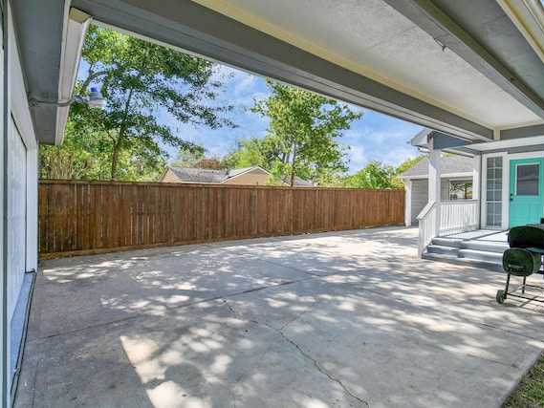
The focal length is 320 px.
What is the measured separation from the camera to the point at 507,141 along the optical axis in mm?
7185

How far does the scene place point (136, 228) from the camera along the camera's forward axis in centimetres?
765

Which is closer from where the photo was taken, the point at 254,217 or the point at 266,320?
the point at 266,320

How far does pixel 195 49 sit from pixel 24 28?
1192mm

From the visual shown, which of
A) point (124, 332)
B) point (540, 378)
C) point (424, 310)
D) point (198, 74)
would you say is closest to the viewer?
point (540, 378)

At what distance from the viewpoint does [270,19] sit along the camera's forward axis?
2.77 metres

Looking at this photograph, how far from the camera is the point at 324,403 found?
205 cm

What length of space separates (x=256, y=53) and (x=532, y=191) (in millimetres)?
8015

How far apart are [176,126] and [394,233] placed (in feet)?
27.4

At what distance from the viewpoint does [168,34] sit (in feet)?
8.17

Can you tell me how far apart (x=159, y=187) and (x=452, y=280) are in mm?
6626

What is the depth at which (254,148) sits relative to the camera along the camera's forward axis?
1183 inches

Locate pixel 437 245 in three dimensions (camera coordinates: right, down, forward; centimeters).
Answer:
(357, 89, 699)

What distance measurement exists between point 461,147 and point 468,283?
410 cm

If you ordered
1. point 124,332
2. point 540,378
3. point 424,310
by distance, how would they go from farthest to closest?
1. point 424,310
2. point 124,332
3. point 540,378

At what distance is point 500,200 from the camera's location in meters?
8.35

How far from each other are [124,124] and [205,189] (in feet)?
9.41

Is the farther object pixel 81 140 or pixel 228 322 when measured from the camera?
pixel 81 140

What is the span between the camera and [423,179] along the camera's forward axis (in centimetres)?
1441

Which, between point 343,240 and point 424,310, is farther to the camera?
point 343,240

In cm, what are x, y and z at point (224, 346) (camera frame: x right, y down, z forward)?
(-42, 125, 280)

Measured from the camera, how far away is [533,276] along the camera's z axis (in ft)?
17.9

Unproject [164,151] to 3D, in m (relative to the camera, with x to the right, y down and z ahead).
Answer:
(-3.43, -1.68, 10.14)
